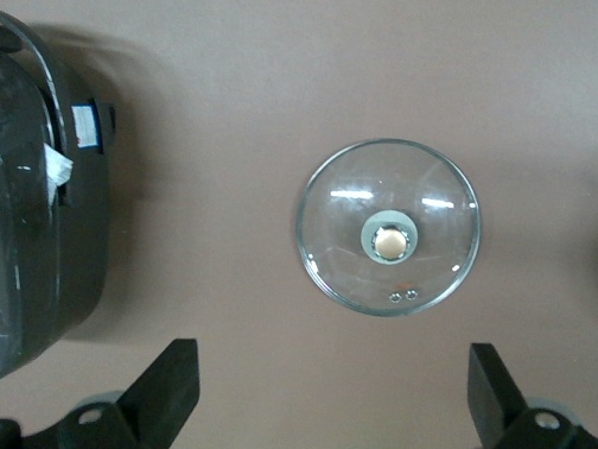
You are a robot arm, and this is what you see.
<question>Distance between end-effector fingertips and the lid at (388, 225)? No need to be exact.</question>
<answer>41 centimetres</answer>
